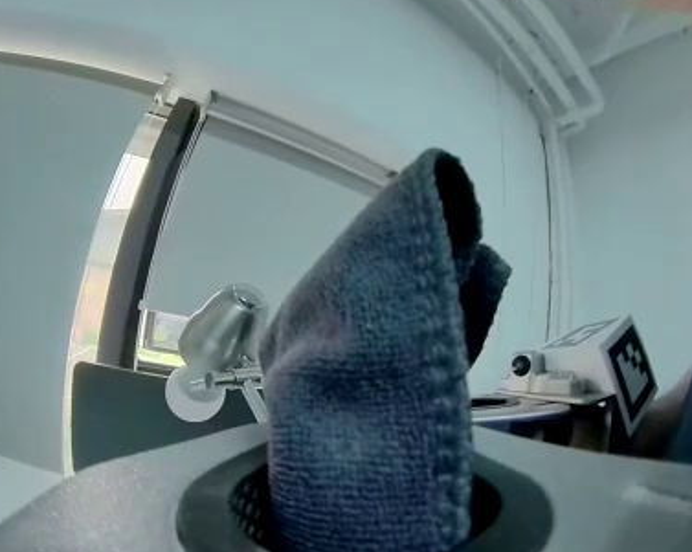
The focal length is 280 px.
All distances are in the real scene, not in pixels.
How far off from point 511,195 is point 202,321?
149.8 centimetres

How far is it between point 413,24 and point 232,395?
5.460 ft

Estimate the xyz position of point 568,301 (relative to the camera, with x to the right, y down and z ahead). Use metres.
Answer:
(1.270, 0.148, 1.307)

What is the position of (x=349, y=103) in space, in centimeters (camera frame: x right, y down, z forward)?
(0.6, -58.5, 85.1)

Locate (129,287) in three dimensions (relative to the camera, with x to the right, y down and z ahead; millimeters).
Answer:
(-620, 31, 692)

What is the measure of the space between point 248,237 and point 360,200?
0.424m

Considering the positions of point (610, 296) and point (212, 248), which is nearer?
point (212, 248)

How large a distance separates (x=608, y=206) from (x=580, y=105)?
766mm

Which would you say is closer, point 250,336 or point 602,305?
point 250,336

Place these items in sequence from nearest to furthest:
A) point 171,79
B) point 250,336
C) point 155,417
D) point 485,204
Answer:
1. point 250,336
2. point 155,417
3. point 171,79
4. point 485,204

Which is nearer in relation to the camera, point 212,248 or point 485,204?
point 212,248

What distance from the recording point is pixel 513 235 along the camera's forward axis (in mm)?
1212

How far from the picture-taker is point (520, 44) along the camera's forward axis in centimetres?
113.8

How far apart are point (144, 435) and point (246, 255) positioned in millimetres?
549

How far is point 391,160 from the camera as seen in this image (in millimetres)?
982

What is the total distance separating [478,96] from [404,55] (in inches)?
19.68

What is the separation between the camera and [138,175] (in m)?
0.722

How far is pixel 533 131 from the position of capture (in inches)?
60.14

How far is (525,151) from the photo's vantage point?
141.5 centimetres

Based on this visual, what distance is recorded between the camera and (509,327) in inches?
44.50

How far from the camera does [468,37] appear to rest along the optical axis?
1261mm

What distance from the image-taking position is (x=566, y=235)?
1387 mm

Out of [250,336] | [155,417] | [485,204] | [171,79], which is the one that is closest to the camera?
[250,336]
